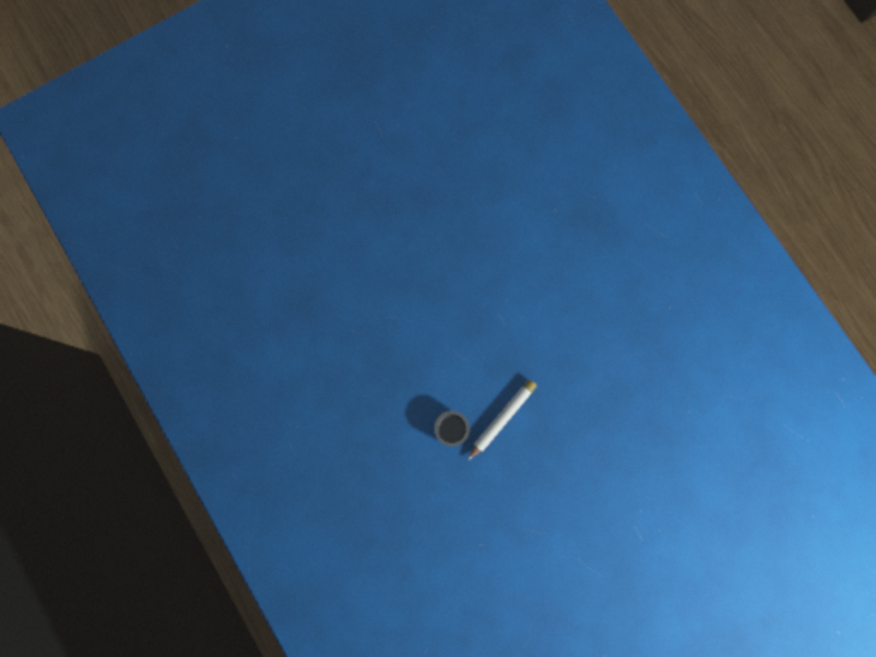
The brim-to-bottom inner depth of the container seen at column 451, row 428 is 15 mm.
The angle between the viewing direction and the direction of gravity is 10 deg.
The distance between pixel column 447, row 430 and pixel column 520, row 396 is 77 mm.
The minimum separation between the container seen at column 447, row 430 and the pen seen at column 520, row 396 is 10 mm.
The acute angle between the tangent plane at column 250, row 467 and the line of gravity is 90 deg.
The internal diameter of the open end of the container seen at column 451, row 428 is 27 mm.
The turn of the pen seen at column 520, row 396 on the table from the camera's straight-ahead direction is 39 deg.
